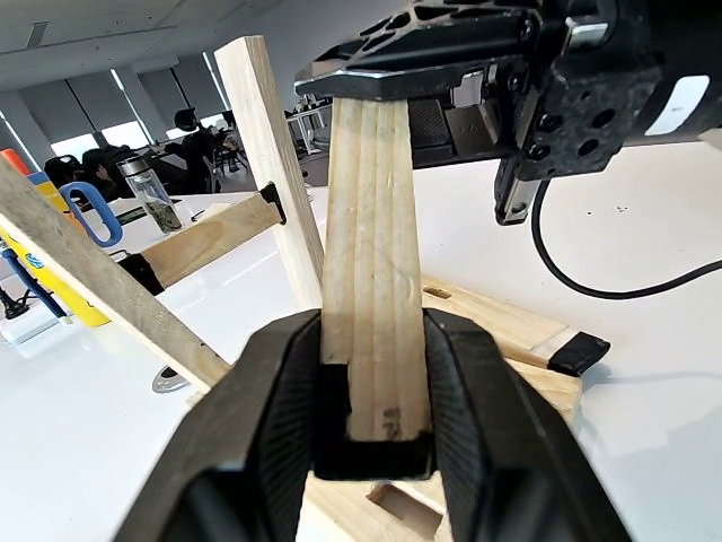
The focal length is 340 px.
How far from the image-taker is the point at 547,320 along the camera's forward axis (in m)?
0.244

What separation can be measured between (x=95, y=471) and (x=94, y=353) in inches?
8.73

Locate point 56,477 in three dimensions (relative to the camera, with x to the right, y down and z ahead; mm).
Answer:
(-240, 140, 260)

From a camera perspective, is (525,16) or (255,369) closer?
(255,369)

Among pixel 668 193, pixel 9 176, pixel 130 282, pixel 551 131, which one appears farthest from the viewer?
pixel 668 193

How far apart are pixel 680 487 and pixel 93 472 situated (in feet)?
1.201

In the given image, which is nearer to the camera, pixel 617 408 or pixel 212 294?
pixel 617 408

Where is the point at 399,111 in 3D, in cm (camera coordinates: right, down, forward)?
(1.1, -6.5, 12.1)

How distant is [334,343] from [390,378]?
0.017 meters

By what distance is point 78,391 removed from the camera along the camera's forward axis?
1.180 feet

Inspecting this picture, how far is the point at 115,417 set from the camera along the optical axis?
0.304 metres

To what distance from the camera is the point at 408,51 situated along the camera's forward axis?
0.107 metres

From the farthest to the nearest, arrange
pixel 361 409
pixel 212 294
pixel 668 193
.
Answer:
pixel 212 294, pixel 668 193, pixel 361 409

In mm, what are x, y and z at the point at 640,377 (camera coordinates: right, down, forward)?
(162, 49, 204)

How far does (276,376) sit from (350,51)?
0.119 meters

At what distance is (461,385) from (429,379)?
0.024 meters

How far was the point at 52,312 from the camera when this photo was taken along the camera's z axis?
48.7 cm

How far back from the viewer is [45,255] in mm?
153

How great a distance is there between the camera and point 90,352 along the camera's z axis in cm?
42.9

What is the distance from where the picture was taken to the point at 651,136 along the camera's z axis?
117 millimetres

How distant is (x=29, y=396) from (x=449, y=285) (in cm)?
47.2

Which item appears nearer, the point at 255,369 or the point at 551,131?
the point at 255,369

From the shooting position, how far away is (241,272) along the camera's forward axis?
52.3 cm
